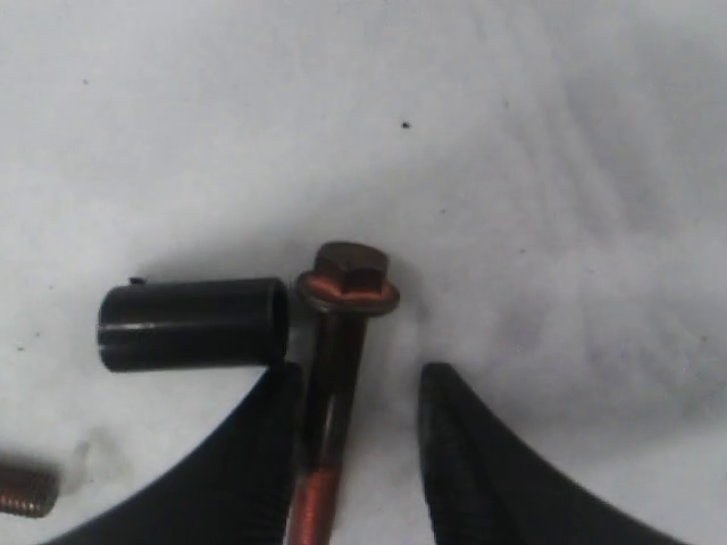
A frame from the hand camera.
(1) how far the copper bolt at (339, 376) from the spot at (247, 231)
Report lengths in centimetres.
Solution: Approx. 3.7 cm.
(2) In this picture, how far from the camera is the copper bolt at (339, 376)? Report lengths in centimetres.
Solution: Approx. 11.8 cm.
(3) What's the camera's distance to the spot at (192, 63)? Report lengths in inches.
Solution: Approx. 4.5 in.
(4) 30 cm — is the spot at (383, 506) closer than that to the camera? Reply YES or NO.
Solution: YES.
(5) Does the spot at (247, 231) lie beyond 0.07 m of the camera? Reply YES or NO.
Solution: YES.
